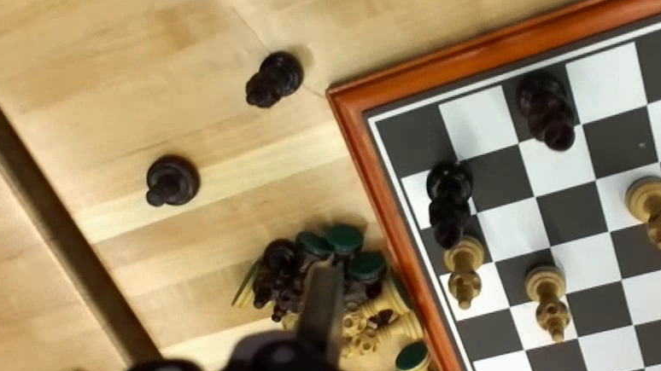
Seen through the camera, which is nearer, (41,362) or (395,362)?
(395,362)

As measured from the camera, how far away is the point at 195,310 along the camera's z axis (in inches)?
20.04

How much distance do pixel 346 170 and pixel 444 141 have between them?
0.249 ft

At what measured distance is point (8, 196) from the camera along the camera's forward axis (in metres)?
0.50

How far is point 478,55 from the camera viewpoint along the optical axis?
0.38m

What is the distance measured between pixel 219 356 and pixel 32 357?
0.17 metres

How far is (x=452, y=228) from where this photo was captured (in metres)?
0.34

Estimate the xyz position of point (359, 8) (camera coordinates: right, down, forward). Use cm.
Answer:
(1.9, -10.9, 39.5)

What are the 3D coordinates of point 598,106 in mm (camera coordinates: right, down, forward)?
(163, -49, 369)

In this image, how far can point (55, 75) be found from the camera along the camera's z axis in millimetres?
454

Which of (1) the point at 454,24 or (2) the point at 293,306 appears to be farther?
(2) the point at 293,306

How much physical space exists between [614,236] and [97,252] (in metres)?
0.38

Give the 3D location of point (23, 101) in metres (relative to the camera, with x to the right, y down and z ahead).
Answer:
(-0.211, -0.057, 0.467)

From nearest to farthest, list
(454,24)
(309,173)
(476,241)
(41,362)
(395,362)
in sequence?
1. (454,24)
2. (476,241)
3. (309,173)
4. (395,362)
5. (41,362)

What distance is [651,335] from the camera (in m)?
0.42

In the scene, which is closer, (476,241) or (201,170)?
(476,241)

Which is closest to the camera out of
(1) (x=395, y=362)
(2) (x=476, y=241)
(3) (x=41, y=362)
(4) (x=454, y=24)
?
(4) (x=454, y=24)

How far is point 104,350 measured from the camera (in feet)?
1.79

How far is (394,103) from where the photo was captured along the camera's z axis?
1.293 feet

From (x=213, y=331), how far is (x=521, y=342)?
0.24m

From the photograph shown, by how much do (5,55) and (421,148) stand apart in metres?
0.29

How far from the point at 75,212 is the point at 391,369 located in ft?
0.89

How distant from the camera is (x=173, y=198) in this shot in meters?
0.46
